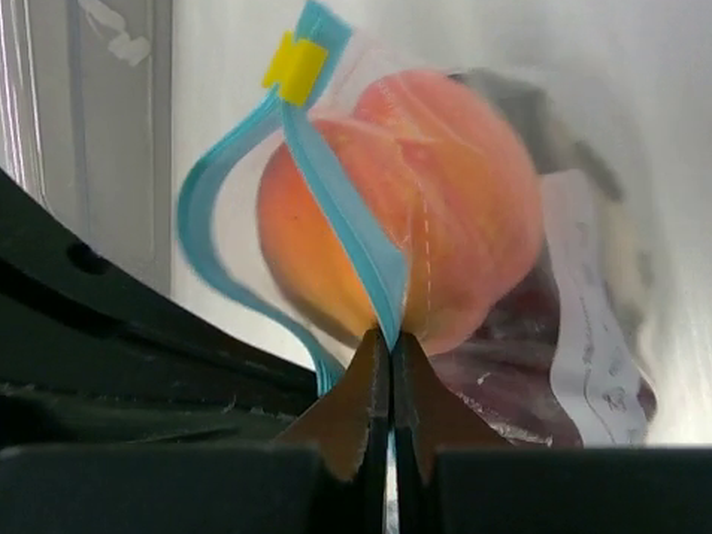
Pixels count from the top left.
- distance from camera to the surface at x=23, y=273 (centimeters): 12.0
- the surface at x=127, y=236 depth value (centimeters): 51.3
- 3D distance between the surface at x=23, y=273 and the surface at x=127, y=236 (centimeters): 41.4
